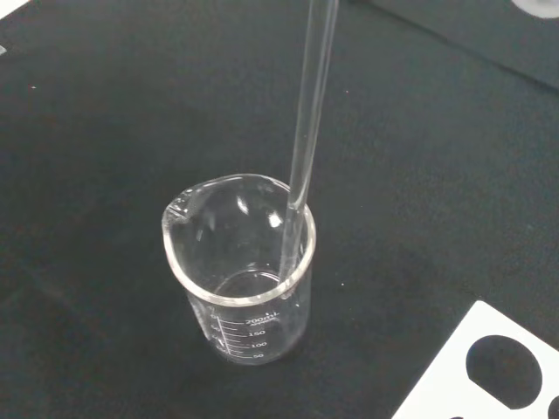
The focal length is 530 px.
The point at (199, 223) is 80 millimetres above the table.
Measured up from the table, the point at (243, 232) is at 58 millimetres.
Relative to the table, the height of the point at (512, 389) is 84 millimetres.
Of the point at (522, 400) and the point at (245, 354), the point at (245, 354) is lower.
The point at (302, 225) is 91 millimetres above the table.
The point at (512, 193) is 0 millimetres above the table.
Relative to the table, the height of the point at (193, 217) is 86 millimetres.
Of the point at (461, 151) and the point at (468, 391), the point at (468, 391) is higher.
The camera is 302 millimetres above the table.
